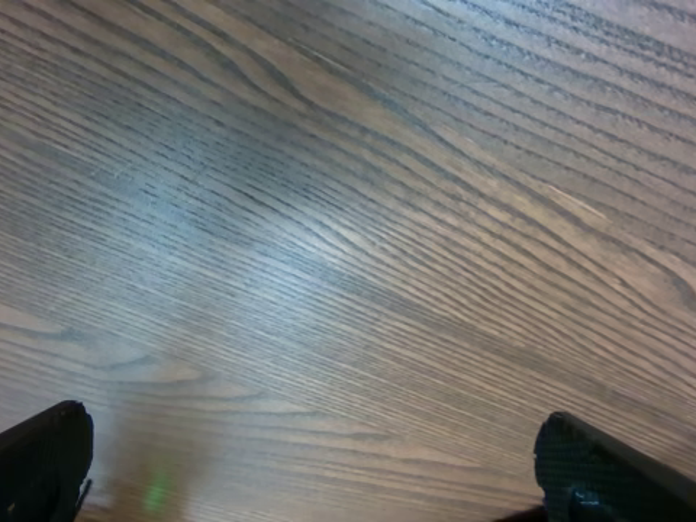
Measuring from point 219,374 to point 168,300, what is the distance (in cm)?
5.3

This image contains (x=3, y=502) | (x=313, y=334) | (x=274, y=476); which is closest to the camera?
(x=3, y=502)

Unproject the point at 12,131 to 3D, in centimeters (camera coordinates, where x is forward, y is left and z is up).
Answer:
(16.0, 12.0, 4.6)

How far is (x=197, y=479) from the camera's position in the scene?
299 millimetres

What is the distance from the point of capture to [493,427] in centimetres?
27.5

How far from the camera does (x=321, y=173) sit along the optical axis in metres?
0.18

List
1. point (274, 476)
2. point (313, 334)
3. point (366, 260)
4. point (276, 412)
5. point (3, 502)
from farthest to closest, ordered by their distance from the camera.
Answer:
1. point (274, 476)
2. point (276, 412)
3. point (313, 334)
4. point (366, 260)
5. point (3, 502)

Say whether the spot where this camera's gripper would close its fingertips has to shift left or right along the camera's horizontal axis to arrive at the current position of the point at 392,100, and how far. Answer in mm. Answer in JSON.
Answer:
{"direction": "right", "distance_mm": 22}

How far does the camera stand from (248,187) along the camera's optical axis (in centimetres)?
17.7

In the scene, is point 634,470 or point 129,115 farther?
point 129,115

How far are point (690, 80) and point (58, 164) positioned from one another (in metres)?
0.22

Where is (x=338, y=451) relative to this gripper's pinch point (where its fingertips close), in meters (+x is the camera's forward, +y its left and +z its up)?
(0.189, -0.001, -0.081)

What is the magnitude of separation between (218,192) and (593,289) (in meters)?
0.17

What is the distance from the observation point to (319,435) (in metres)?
0.27

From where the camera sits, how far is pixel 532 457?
29.4 centimetres

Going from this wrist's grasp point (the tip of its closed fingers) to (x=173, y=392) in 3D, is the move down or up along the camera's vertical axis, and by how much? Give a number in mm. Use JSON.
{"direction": "down", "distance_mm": 36}

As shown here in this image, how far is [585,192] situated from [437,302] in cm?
7.4

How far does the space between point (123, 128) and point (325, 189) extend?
0.07 m

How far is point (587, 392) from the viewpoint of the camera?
0.26 m

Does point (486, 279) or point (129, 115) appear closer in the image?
point (129, 115)

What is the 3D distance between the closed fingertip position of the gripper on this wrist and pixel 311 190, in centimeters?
10.4

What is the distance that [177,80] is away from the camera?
0.15m

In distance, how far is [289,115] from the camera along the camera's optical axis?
162 mm

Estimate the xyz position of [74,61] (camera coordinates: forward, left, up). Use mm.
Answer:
(147, 89, 65)

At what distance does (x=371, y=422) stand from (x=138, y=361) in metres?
0.13

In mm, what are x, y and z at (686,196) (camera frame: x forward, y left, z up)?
(189, -131, 25)

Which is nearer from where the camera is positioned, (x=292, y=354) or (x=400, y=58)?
(x=400, y=58)
